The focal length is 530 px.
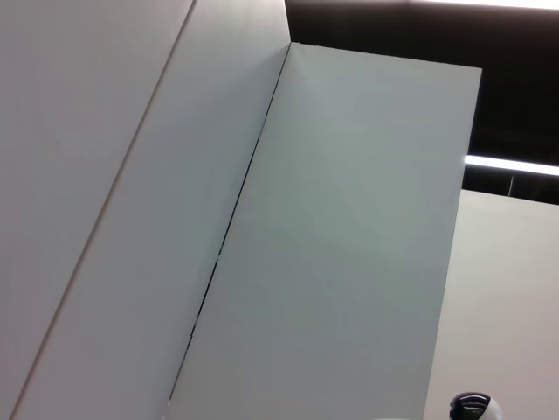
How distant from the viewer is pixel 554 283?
278.9cm

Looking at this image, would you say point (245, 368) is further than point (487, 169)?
No

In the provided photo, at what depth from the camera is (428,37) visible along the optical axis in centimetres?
344.6

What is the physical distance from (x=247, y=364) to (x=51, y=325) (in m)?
0.425

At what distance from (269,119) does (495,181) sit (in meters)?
3.791

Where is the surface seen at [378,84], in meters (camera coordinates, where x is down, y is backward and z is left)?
(-0.261, -1.089, -0.214)

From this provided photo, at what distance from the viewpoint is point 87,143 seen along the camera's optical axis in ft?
1.753

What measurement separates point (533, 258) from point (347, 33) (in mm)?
1859

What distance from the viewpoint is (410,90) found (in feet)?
3.519

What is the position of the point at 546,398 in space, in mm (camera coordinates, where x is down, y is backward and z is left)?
(896, -2580, -1312)

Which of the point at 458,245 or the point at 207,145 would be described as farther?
the point at 458,245

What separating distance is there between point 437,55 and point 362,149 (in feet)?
9.367

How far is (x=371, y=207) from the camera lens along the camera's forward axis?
3.207 feet

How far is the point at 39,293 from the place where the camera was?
50.8 centimetres

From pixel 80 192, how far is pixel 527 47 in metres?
3.422

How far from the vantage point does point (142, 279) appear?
0.700m

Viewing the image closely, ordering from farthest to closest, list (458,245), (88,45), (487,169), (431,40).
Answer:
(487,169), (431,40), (458,245), (88,45)

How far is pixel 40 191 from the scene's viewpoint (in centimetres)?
48.3

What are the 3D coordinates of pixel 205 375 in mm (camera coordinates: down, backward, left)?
(273, -893, 113)

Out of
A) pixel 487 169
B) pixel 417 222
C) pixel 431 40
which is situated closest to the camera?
pixel 417 222

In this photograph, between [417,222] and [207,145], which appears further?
[417,222]

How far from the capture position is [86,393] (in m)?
0.622

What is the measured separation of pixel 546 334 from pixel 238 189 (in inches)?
90.91
